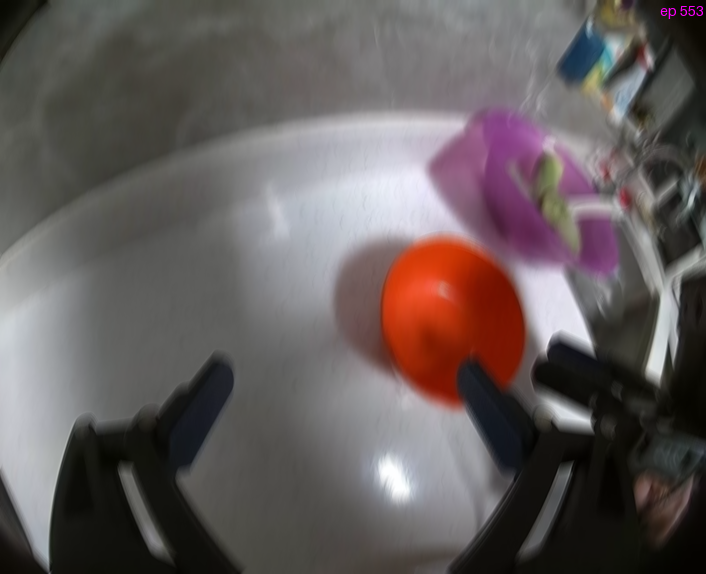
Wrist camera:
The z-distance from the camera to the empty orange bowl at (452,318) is 203 millimeters.
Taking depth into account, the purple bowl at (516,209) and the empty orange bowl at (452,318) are 119 millimeters apart.
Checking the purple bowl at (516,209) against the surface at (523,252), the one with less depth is the purple bowl at (516,209).
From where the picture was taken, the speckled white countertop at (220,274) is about 189 millimeters away.
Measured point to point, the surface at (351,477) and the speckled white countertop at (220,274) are 176 millimeters apart.
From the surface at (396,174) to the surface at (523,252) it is 168 millimeters.
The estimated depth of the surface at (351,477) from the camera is 153 millimeters.
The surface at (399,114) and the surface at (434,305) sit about 167 millimeters from each other.
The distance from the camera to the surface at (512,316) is 181 millimeters.
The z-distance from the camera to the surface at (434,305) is 203 millimeters.
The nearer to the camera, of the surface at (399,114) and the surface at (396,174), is the surface at (399,114).
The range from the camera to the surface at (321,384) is 176 millimeters.
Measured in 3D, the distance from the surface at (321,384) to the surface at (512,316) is 152 millimeters.
